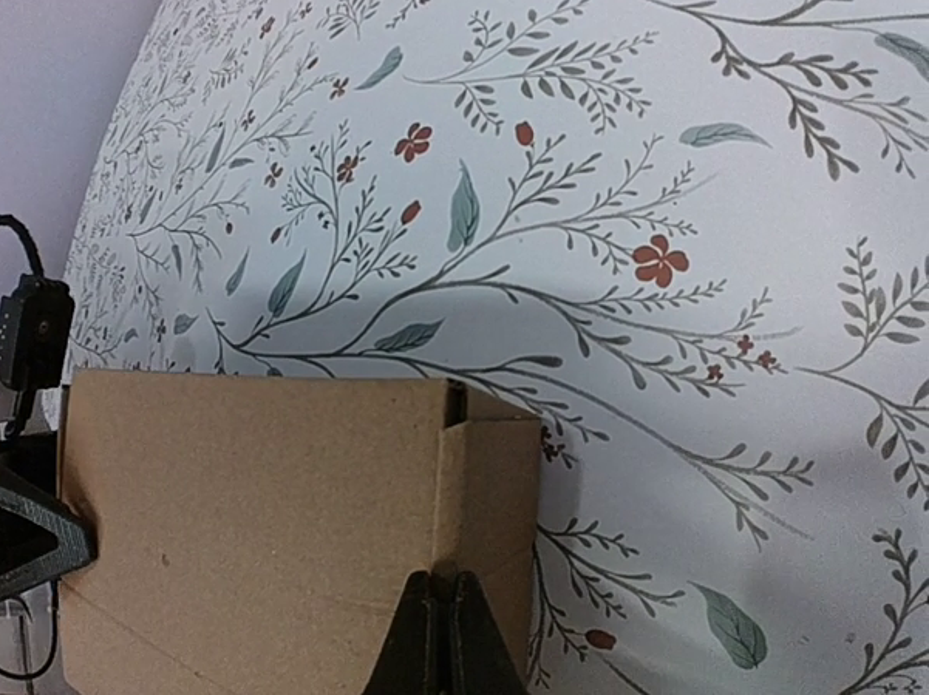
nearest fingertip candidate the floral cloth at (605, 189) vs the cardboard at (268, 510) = The cardboard
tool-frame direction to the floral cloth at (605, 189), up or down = Up
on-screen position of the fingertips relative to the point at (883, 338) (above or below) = Below
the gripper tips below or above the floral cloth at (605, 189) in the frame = Below
